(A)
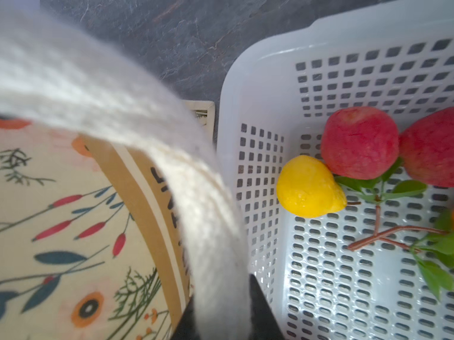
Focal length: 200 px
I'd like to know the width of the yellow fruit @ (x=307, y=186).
5.0 centimeters
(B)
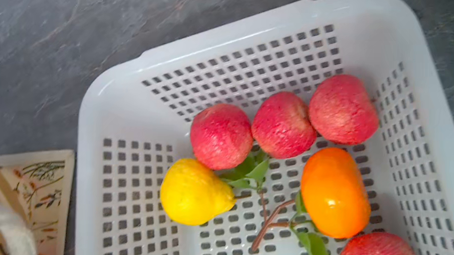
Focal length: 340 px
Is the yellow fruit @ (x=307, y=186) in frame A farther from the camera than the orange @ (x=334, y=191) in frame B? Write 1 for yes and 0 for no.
0
